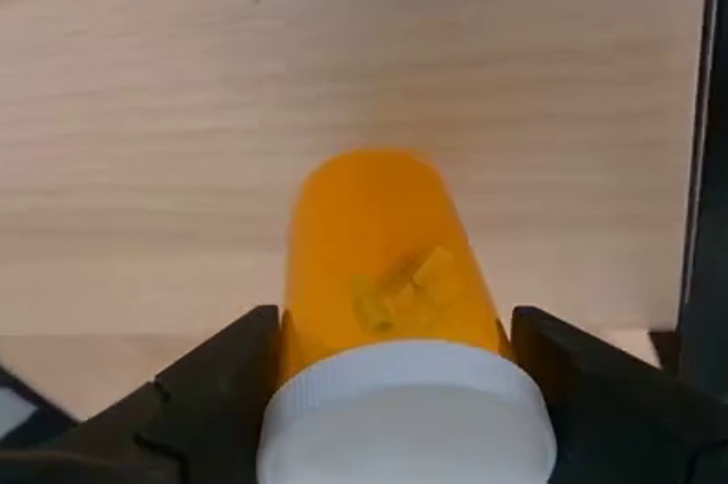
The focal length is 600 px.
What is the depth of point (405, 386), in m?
0.078
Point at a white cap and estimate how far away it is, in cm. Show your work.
Pixel: (406, 453)
Opposite edges: (262, 442), (555, 442)
Apparent size = 555 - 262 = 293 px
Physical size ≈ 4.1 cm
Distance = focal length × physical size / apparent size = 600 × 4.1 / 293 = 8.4 cm
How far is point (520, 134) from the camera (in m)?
0.155
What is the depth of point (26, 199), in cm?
19.9
